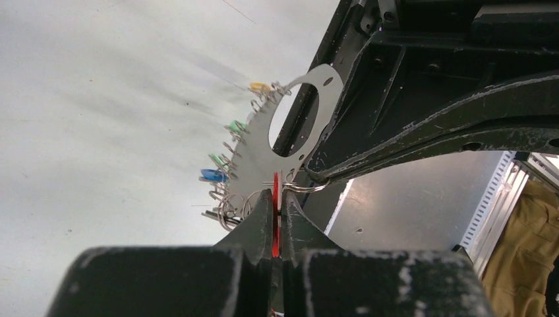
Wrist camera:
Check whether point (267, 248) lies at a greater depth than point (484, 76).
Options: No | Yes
No
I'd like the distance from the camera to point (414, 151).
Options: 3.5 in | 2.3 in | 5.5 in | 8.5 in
5.5 in
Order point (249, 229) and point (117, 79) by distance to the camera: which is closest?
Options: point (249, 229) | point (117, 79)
point (249, 229)
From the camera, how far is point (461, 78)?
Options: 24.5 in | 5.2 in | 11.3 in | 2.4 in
5.2 in
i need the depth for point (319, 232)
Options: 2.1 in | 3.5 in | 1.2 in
3.5 in
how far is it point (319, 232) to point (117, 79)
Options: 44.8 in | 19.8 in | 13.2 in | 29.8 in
13.2 in
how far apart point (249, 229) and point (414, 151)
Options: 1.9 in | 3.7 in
3.7 in
